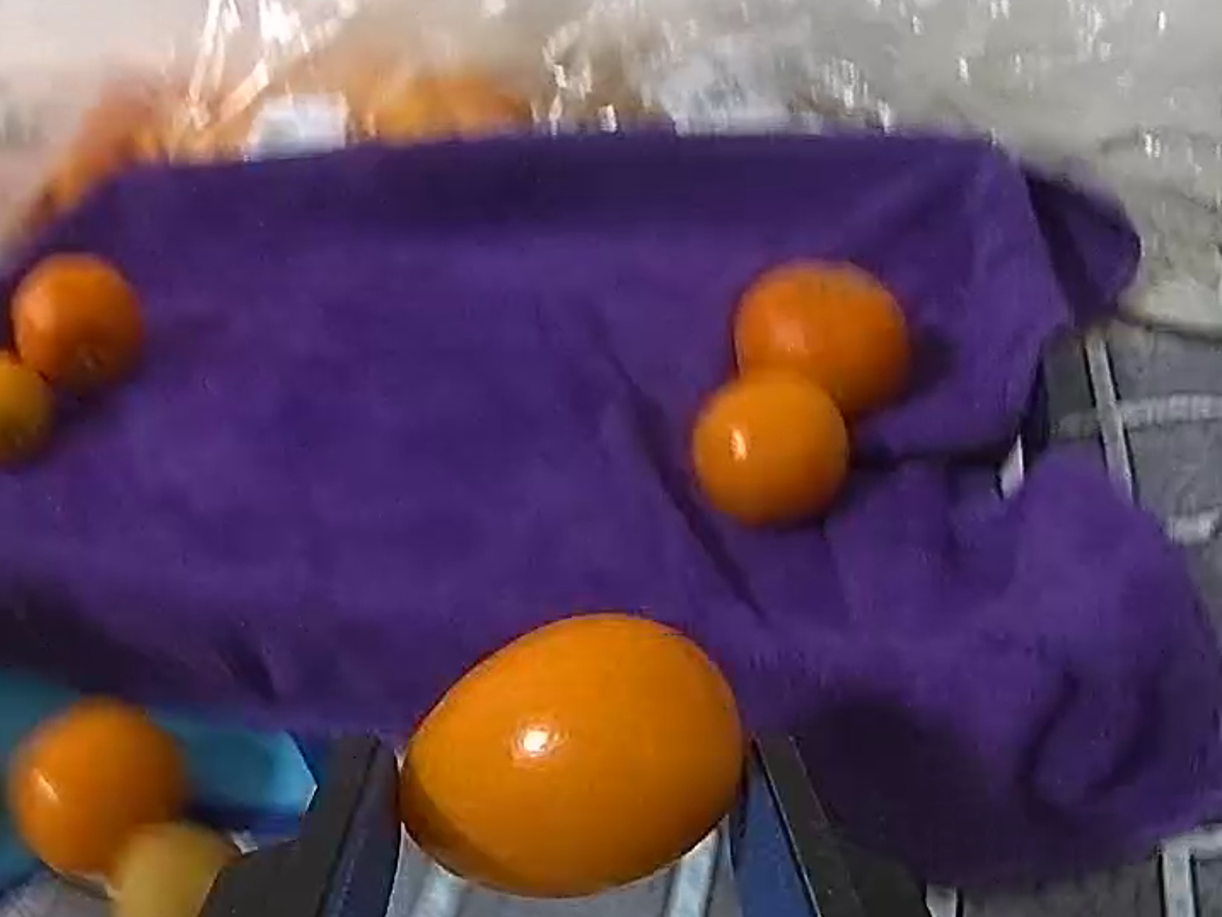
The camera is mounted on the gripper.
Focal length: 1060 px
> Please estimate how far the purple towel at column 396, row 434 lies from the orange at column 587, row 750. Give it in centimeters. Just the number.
18.2
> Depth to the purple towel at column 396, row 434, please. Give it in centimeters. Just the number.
27.6
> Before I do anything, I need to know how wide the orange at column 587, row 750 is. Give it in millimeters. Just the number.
36
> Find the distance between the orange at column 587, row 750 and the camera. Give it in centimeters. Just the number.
10.5
